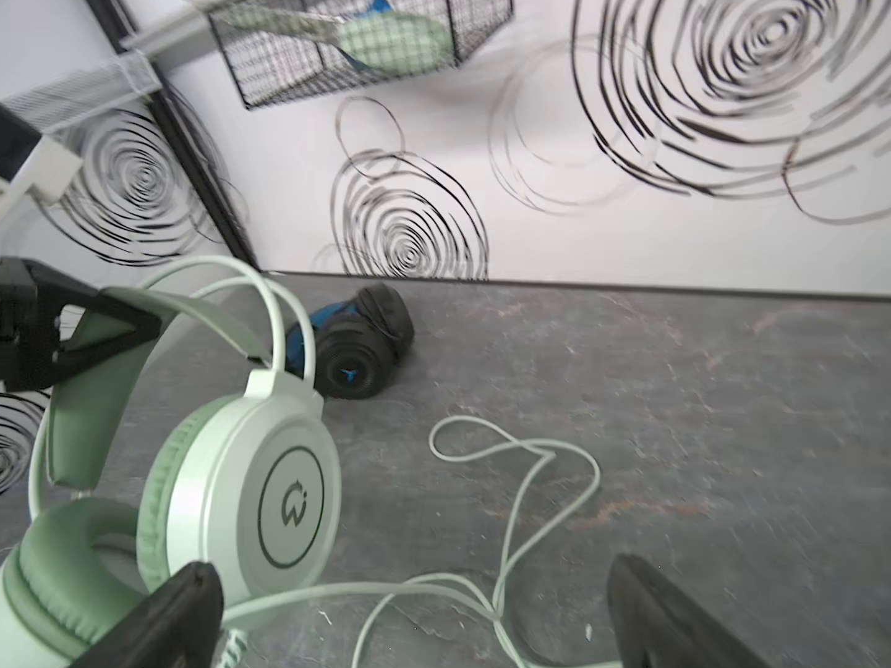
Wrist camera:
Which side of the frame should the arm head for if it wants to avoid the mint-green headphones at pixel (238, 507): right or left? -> right
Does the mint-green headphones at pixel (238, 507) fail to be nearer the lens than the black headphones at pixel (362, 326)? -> no
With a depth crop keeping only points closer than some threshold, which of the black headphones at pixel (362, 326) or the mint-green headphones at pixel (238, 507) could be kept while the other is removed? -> the mint-green headphones
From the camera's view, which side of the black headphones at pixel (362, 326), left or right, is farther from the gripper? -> left
